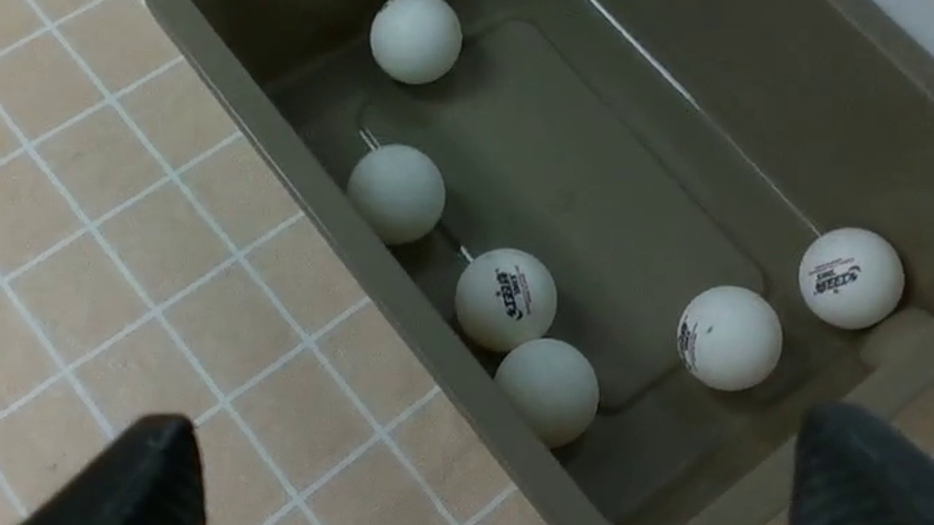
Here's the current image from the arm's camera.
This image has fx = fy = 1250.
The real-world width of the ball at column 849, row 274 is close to 40 mm.
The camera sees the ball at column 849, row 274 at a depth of 490 mm.
